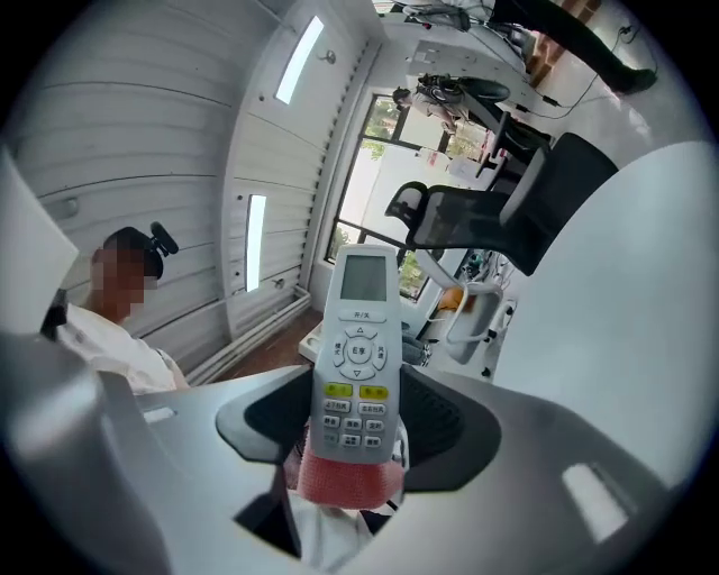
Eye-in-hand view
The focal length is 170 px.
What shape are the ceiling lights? Long, thin rectangles
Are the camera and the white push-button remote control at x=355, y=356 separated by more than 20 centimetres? No.
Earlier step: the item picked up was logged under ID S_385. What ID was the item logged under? The item was logged under ID S_385.
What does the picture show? A gripper holds a remote control in a room with office chairs, large windows and a few people.
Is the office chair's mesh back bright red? No, it's black.
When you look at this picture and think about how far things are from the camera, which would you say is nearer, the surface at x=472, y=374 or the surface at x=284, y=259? The closer one is the surface at x=472, y=374.
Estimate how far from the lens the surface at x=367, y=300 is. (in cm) Estimated at 10.4 centimetres.
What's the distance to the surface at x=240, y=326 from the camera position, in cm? Roughly 232.5 centimetres from the viewpoint.
